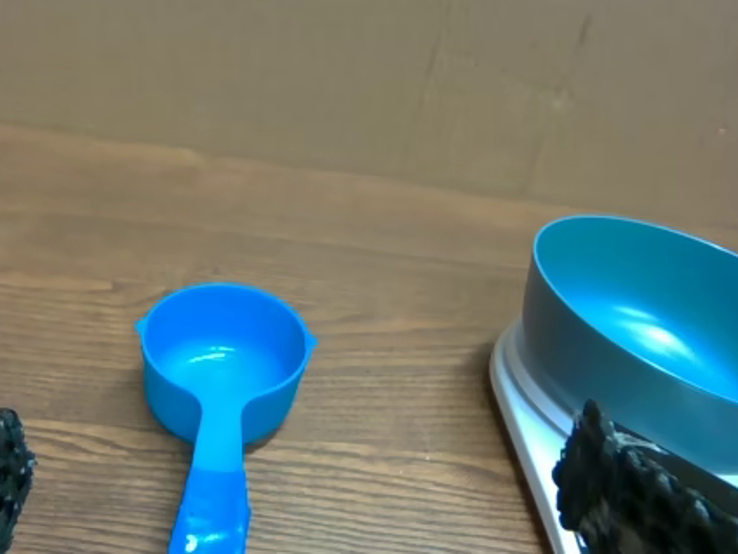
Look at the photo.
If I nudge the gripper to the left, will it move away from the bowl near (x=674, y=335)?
yes

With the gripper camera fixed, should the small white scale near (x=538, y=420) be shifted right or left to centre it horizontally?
left

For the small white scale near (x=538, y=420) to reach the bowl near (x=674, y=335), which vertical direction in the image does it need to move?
up

